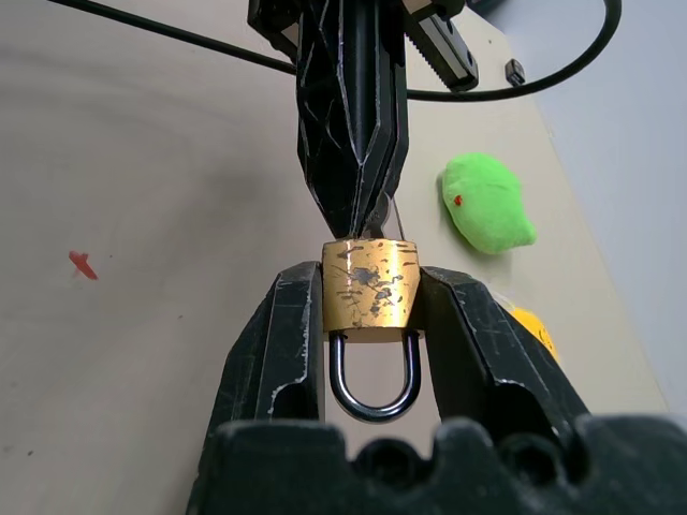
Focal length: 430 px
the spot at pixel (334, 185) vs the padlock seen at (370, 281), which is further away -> the spot at pixel (334, 185)
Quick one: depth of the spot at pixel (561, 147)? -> 59.7 centimetres
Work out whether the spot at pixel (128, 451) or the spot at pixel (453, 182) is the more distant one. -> the spot at pixel (453, 182)
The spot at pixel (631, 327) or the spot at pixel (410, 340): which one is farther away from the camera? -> the spot at pixel (631, 327)
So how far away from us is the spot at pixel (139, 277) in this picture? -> 19.6 centimetres
